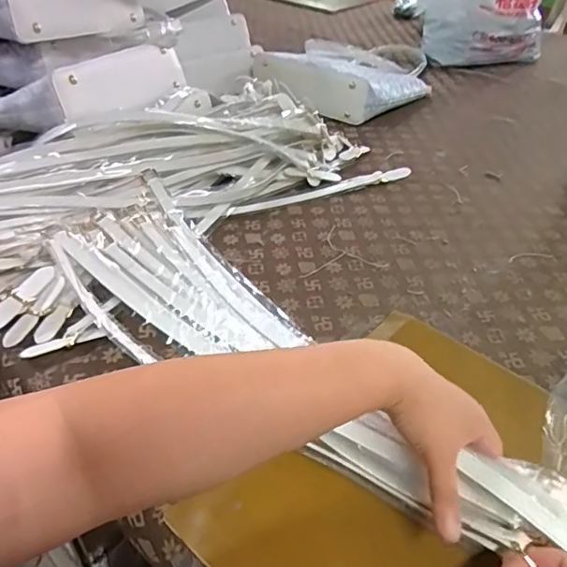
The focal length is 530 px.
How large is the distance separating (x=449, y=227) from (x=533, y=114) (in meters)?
0.542

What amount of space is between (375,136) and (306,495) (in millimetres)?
737

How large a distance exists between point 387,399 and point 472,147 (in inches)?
29.40

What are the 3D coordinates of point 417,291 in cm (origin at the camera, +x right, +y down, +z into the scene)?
(16.2, 1.0, 63.6)

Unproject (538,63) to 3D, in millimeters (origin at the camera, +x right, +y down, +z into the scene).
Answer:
(677, -585, 1397)

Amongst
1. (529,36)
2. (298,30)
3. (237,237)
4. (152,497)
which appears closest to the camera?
(152,497)

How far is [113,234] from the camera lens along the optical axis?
0.638 m

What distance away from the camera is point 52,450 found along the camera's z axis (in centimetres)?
27.5

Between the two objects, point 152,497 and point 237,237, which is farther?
point 237,237

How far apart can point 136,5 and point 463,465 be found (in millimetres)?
876

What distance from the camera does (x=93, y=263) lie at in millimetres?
614

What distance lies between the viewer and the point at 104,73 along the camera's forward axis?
0.766 m

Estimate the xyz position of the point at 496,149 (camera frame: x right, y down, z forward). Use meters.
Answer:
(0.386, -0.244, 0.955)

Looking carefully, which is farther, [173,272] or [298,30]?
[298,30]

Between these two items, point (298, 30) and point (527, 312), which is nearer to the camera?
point (527, 312)

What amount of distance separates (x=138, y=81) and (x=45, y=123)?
186mm

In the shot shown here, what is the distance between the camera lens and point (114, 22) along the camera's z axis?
0.832 meters

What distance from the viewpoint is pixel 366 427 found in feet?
1.415

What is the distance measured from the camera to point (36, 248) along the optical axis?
0.599 m

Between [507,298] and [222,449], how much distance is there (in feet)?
1.449

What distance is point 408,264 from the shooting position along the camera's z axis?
0.677 m

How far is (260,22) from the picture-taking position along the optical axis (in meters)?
1.738

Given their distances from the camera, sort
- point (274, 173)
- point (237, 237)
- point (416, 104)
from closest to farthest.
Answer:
point (237, 237) < point (274, 173) < point (416, 104)
